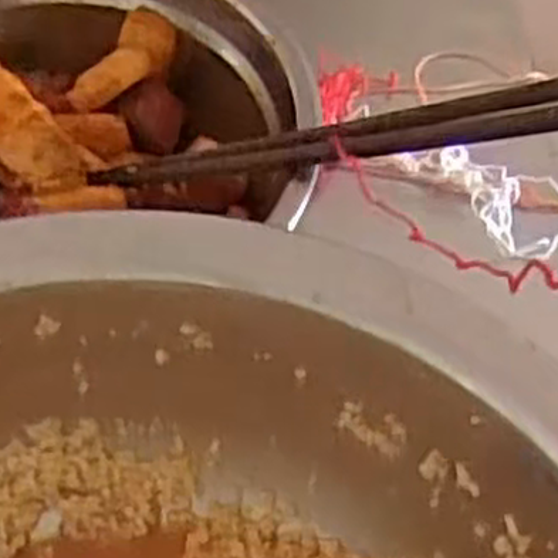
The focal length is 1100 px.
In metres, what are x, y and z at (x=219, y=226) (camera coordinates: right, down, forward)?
(-0.018, -0.016, 0.326)

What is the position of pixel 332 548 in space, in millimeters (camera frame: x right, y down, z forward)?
(17, 87, 354)

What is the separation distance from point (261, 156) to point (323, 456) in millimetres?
109

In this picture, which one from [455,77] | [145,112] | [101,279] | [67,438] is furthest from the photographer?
[455,77]

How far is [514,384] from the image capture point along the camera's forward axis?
0.980 ft

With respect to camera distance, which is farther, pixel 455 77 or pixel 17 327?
pixel 455 77

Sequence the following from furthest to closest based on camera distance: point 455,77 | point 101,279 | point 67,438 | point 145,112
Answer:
point 455,77
point 145,112
point 67,438
point 101,279

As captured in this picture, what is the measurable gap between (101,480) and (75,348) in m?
0.051

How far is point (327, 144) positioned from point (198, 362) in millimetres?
89

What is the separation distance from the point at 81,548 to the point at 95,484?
0.070 feet

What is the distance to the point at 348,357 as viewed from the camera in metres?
0.323

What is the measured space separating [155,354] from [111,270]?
32 millimetres

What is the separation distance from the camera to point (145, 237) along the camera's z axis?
326mm

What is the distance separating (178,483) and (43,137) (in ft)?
0.453

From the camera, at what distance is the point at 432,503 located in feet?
1.086

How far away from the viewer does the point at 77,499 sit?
1.180ft

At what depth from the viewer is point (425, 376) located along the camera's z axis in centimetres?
31.1

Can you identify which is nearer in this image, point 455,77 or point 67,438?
point 67,438

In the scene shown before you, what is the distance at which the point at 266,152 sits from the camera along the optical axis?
0.386 m

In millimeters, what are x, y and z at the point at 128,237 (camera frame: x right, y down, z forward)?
(-45, -12, 325)

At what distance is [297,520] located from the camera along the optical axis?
36.1cm

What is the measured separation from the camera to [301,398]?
1.110 feet
